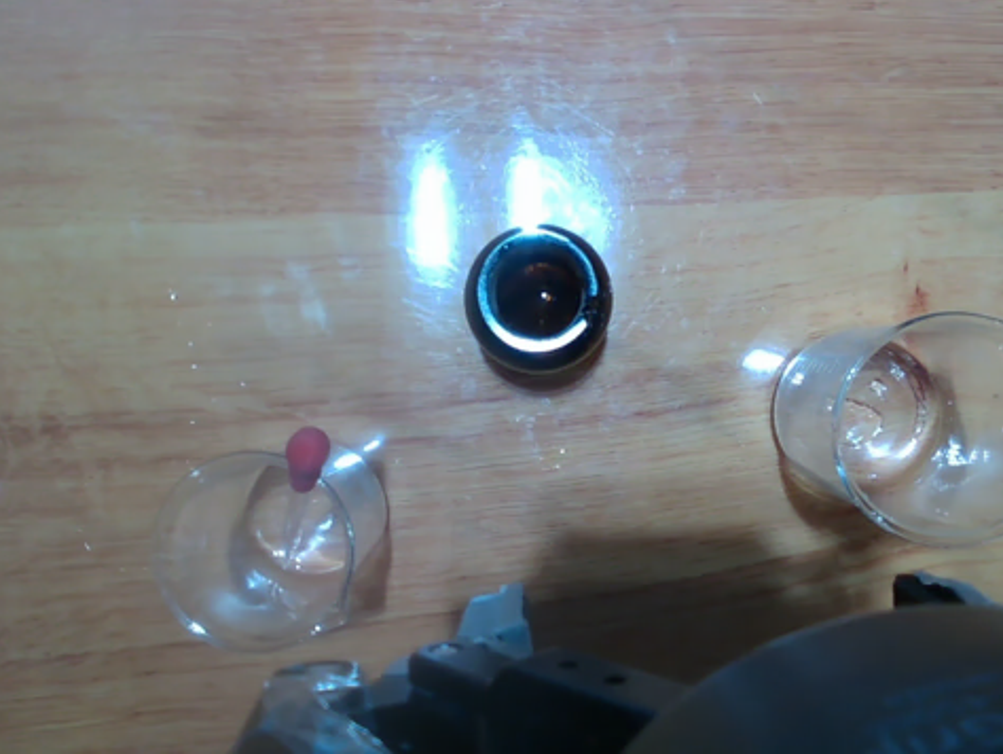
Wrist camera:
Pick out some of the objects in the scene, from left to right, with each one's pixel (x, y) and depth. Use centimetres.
clear glass beaker: [244, 560], 42.8 cm
red rubber dropper: [307, 450], 30.6 cm
black bottle: [538, 299], 33.0 cm

